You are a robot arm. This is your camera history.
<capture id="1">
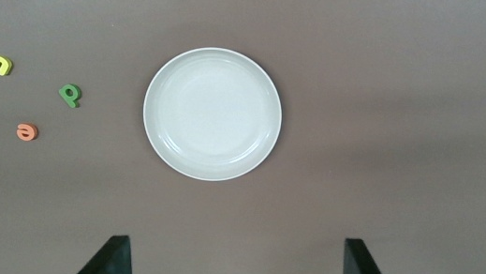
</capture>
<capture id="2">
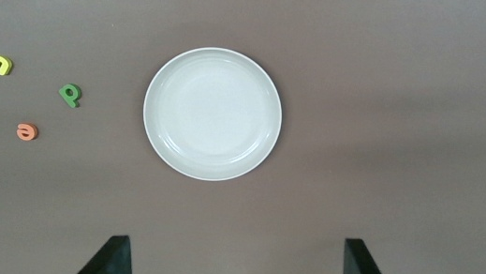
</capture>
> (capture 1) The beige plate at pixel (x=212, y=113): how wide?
Just about 20.0 cm.
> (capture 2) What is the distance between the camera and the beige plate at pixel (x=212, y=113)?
54.3 cm from the camera.
